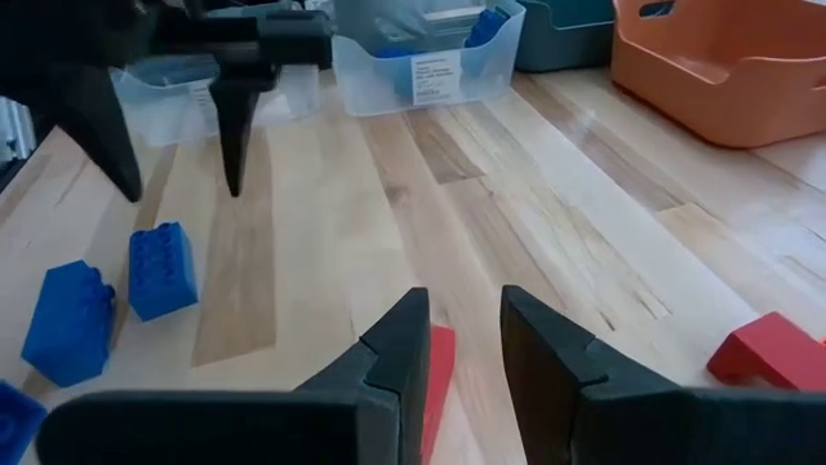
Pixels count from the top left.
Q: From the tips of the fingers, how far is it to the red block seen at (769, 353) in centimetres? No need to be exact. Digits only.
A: 16
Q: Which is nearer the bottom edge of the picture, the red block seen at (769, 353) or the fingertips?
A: the red block seen at (769, 353)
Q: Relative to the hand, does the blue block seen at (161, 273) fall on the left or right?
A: left
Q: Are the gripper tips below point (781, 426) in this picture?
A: no
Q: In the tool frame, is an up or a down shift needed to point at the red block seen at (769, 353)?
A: down
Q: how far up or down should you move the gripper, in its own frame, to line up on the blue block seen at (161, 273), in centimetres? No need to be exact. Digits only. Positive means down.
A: 5
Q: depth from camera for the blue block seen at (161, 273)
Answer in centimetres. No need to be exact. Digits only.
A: 25
